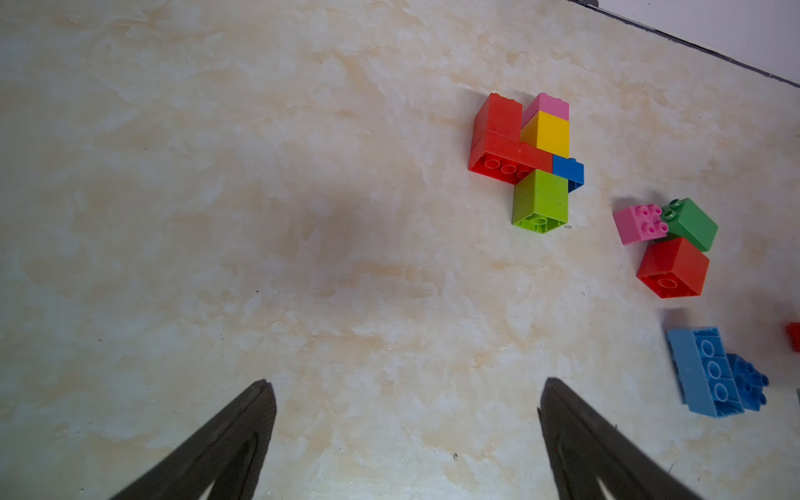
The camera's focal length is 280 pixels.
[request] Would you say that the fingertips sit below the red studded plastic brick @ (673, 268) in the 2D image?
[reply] Yes.
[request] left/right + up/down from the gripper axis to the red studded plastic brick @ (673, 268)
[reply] 9.3 inches to the right and 1.7 inches down.
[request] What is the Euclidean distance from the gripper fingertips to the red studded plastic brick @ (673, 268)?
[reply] About 11.0 inches.
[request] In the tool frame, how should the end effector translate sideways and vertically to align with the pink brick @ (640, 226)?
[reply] 8.8 inches to the right and 0.8 inches down.
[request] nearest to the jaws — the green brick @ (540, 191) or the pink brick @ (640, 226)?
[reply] The green brick.
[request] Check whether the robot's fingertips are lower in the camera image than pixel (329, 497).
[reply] No.
